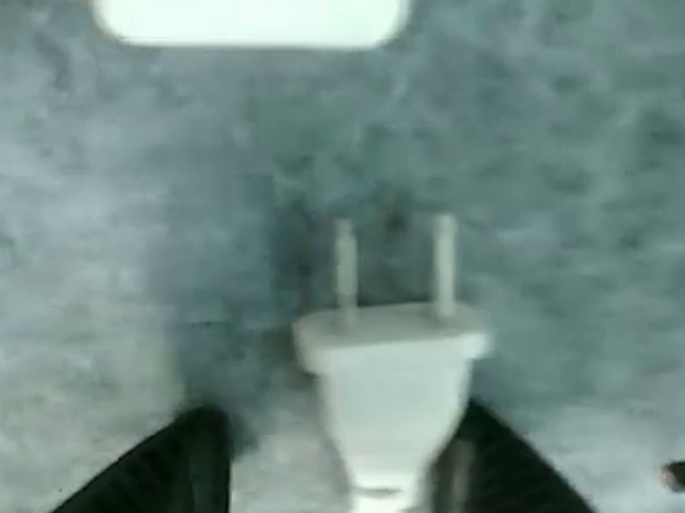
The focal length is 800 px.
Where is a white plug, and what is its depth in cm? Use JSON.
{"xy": [388, 363], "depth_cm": 10.6}
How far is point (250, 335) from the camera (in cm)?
10.9
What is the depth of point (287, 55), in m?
0.093
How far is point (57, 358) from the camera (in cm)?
10.8
